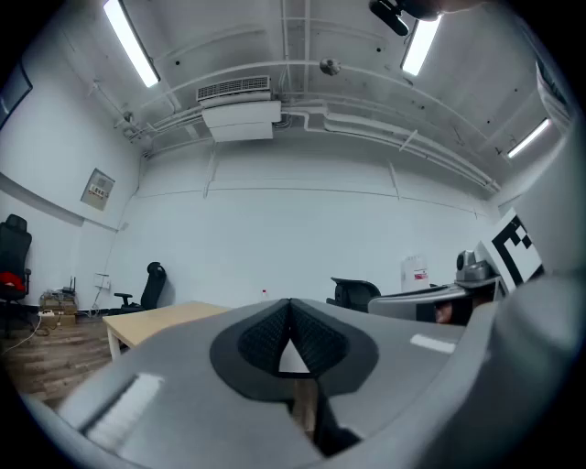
> Depth reading at the spot at (214, 210)?
1.57 meters
> Is the gap between the camera and the spot at (201, 249) smaller than 0.81 meters? Yes or no?
no
> Work out how far the spot at (389, 236) is from the camera's viewpoint.
1.52 meters
> Report the depth value at the spot at (347, 114).
1.31 meters
> Camera distance of the spot at (347, 112)?
1.54 meters
> Distance of the spot at (279, 261) from the lens?
1.42 meters
> How far would I have to move to get from the spot at (279, 261) to the spot at (389, 236) in a straight line?
1.38 meters
> What's the depth to the spot at (402, 284)?
1.32 meters
